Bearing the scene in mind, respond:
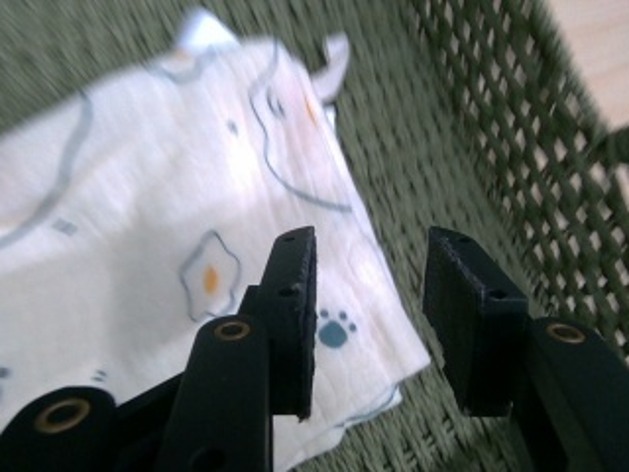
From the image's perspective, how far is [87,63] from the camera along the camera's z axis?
6.61 inches

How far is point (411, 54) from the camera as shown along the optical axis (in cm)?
21.1

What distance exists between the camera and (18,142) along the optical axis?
0.156 m

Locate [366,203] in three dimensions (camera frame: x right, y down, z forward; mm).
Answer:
(24, -15, 190)

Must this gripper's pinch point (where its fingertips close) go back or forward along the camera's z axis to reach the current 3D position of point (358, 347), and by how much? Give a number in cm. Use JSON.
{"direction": "forward", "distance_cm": 6.5}

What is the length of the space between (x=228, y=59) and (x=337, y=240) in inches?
3.49

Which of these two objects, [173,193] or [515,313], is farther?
[173,193]

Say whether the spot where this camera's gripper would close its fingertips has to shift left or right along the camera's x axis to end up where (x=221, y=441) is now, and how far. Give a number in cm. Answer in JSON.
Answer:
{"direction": "left", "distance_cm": 2.6}

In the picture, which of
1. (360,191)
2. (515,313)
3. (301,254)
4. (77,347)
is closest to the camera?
(515,313)

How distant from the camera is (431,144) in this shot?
20.6cm

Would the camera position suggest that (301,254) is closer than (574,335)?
No

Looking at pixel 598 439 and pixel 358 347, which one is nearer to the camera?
pixel 598 439

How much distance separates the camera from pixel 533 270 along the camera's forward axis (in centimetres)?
20.6

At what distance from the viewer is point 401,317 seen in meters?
0.185

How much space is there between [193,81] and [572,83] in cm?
14.7

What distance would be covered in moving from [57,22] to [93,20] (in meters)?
0.012

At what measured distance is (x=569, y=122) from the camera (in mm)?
160

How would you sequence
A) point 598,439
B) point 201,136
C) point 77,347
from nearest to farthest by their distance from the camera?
point 598,439
point 77,347
point 201,136

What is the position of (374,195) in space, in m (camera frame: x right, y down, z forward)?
(0.027, -0.018, 0.192)

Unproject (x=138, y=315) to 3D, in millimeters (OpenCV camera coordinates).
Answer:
(-61, 28, 151)

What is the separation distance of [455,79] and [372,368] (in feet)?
0.463

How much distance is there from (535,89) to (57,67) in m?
0.187

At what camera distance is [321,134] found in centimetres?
18.3

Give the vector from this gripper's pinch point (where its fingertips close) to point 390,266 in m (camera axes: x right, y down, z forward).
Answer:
(0.019, 0.007, 0.077)

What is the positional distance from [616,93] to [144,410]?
1.023 ft

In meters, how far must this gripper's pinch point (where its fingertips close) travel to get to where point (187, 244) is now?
0.079

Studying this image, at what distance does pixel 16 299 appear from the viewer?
0.144 meters
